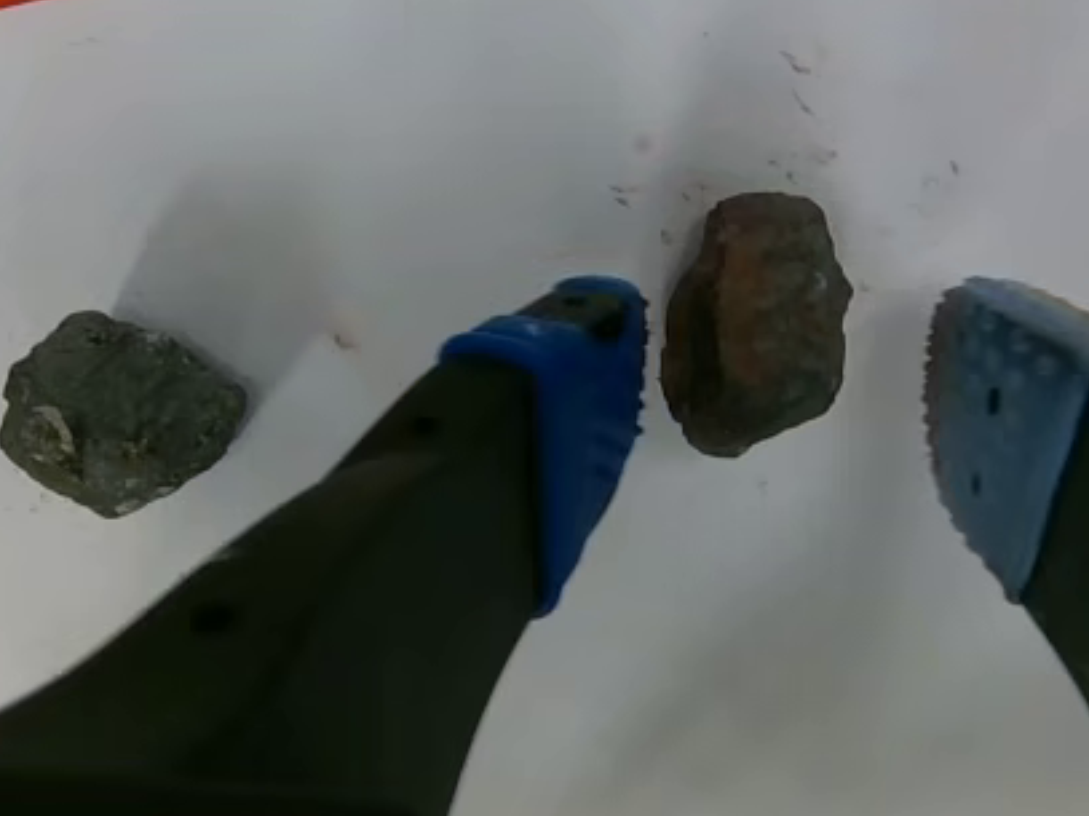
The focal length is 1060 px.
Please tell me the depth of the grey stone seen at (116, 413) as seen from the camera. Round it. 11 cm.
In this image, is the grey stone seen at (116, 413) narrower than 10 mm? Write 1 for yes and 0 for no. 0
